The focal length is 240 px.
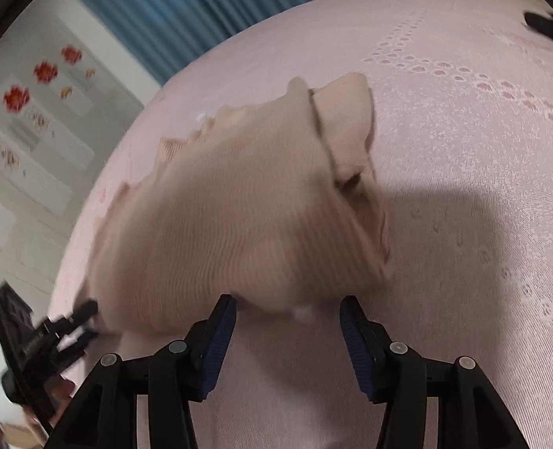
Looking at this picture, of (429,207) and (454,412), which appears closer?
(454,412)

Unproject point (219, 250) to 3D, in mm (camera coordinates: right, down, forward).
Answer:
(-32, 14, 133)

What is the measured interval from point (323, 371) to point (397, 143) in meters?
0.158

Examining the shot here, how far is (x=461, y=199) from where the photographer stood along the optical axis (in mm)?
113

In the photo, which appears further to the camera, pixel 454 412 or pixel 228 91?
pixel 228 91

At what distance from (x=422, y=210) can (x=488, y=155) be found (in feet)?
0.234

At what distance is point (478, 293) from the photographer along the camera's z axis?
85 millimetres

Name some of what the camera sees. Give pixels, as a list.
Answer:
- sweater [236,223]

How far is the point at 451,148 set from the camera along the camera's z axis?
0.132 metres

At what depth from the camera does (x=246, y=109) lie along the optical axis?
10.78 inches

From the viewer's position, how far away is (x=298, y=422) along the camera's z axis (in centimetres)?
9.2

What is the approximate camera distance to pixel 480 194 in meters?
0.107

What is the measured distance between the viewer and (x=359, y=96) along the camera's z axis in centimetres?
16.9

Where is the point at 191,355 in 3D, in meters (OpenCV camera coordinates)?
(-0.030, 0.045, 0.072)

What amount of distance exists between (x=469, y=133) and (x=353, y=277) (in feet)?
0.474

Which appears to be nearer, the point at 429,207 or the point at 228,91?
the point at 429,207

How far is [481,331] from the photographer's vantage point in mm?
75

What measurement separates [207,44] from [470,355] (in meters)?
2.176
